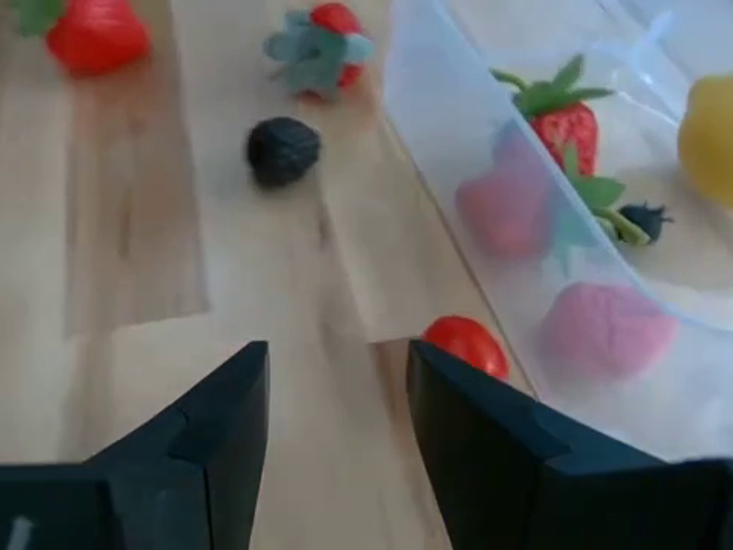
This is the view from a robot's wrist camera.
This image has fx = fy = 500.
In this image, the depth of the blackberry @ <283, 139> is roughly sixteen centimetres.
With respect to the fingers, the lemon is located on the right.
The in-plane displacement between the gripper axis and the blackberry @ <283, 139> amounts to two centimetres left and four centimetres up.
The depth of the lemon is sixteen centimetres.
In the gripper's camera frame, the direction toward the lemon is up.
